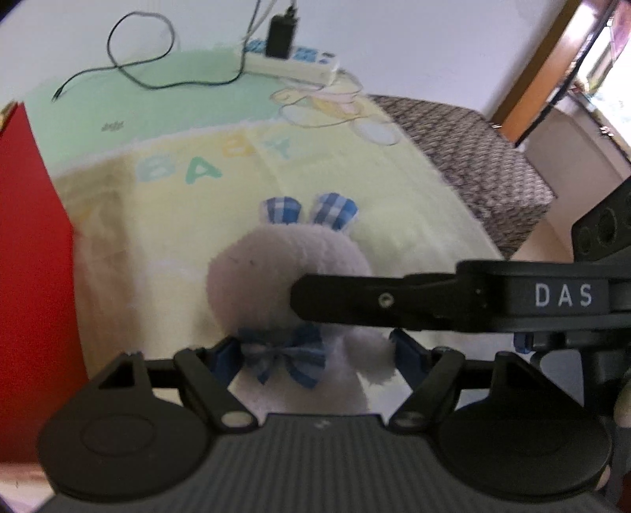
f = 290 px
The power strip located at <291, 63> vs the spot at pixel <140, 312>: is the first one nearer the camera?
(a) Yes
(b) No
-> b
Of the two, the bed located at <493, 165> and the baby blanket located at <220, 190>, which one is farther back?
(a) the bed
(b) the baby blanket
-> a
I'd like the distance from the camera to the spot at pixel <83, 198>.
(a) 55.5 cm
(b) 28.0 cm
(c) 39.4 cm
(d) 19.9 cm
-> d
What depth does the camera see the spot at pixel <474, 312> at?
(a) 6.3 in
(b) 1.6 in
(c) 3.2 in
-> c
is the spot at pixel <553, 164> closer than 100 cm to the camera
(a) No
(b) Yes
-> a
